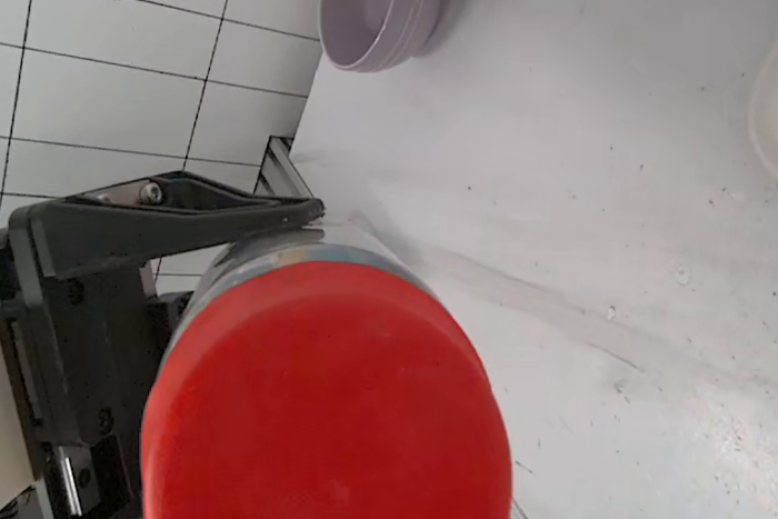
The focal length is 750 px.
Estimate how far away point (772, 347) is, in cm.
34.7
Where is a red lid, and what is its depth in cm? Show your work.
Pixel: (326, 437)
Edge pixels: (145, 484), (510, 461)
Apparent size = sqrt((510 - 145)^2 + (484 - 461)^2) = 366 px
Real size ≈ 6.1 cm
Depth = focal length * real size / apparent size = 750 * 6.1 / 366 = 12.5 cm
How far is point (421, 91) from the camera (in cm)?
59.2
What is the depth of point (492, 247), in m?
0.512
